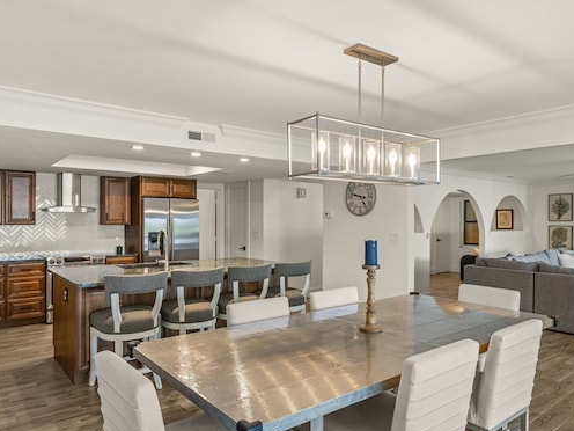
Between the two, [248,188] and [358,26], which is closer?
[358,26]

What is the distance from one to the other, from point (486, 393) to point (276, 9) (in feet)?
6.74

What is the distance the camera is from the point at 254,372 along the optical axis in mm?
1737

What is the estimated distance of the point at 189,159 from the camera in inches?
194

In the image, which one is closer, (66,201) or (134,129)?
(134,129)

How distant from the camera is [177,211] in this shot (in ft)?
21.9

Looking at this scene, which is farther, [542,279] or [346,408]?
[542,279]

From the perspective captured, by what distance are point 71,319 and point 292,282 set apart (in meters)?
4.31

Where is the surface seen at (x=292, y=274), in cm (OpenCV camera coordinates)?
(5, 57, 417)

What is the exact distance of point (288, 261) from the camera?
7565 mm

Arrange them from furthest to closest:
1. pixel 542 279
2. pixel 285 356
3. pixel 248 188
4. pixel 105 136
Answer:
pixel 248 188, pixel 542 279, pixel 105 136, pixel 285 356

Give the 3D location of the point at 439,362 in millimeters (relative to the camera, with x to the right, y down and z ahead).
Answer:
(577, 555, 1620)

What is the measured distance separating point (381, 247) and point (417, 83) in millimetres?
3167

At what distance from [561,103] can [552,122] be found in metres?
0.28

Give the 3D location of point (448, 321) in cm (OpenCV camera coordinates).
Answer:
(98, 64, 259)

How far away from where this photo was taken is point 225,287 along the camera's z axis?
4421mm

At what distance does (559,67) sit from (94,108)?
3.40 metres

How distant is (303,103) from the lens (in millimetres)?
3574

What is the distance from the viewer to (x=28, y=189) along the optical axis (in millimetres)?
5954

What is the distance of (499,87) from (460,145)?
1.42 metres

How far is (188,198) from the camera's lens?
683 cm

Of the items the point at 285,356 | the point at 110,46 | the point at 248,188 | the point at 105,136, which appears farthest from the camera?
the point at 248,188

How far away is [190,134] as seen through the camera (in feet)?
13.8
